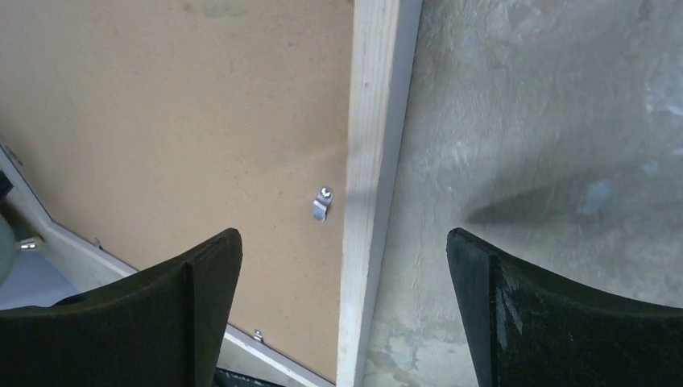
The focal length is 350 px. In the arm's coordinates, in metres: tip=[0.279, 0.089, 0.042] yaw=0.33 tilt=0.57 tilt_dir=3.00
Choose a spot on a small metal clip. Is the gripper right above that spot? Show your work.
Small metal clip: at (323, 201)
Where the gripper would land: (362, 213)
Error right in the image ≈ -0.029 m
Error up in the image ≈ -0.011 m, ignoring height (the point only appears above the landing spot because of the viewpoint)
Image right, in the arm's axes = (cos(yaw), sin(yaw)) = (cos(0.33), sin(0.33)) = (0.946, 0.324)
Image up, in the arm's axes = (-sin(yaw), cos(yaw)) = (-0.324, 0.946)
Move = error right × image right + error up × image up = -0.029 × (0.946, 0.324) + (-0.011) × (-0.324, 0.946) = (-0.024, -0.020) m
New position = tip + move = (0.279, 0.089) + (-0.024, -0.020) = (0.255, 0.069) m
Distance to move = √((-0.024)² + (-0.020)²) = 0.031 m
Lined up (within 0.02 m)? 0.031 ≥ 0.02, so no
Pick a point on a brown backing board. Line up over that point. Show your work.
Brown backing board: at (174, 100)
Where the gripper would land: (362, 213)
Error right in the image ≈ -0.126 m
Error up in the image ≈ 0.027 m
Image right, in the arm's axes = (cos(yaw), sin(yaw)) = (cos(0.33), sin(0.33)) = (0.946, 0.324)
Image up, in the arm's axes = (-sin(yaw), cos(yaw)) = (-0.324, 0.946)
Move = error right × image right + error up × image up = -0.126 × (0.946, 0.324) + 0.027 × (-0.324, 0.946) = (-0.128, -0.015) m
New position = tip + move = (0.279, 0.089) + (-0.128, -0.015) = (0.151, 0.074) m
Distance to move = √((-0.128)² + (-0.015)²) = 0.129 m
Lined up before moving (within 0.02 m)? 0.129 ≥ 0.02, so no
